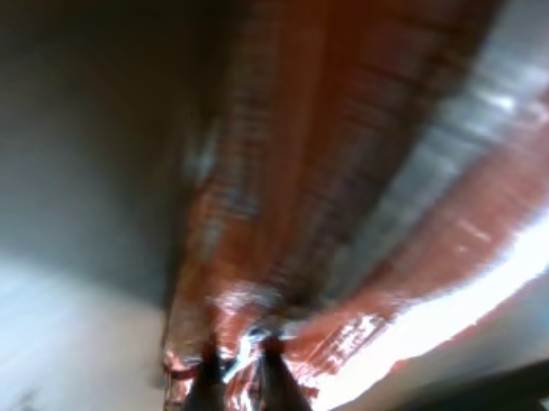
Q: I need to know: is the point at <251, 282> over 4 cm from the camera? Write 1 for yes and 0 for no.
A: 1
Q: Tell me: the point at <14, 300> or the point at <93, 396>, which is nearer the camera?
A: That would be the point at <14, 300>.
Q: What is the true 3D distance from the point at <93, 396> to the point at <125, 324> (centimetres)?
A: Straight line: 2.7 cm.
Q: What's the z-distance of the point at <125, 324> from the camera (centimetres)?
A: 8.6 cm or so.
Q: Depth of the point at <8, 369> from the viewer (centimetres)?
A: It's about 8.1 cm away.
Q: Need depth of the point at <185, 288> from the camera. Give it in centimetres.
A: Maybe 8.6 cm.
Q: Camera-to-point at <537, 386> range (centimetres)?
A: Its depth is about 32.7 cm.
